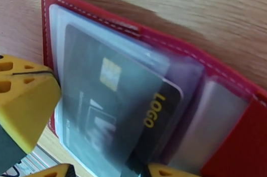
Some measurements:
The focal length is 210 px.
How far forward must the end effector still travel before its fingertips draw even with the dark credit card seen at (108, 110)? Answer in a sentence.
Depth-wise, along the approach, the dark credit card seen at (108, 110) lies in front of the fingers by 0.6 in.
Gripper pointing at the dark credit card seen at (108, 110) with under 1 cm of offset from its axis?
No.
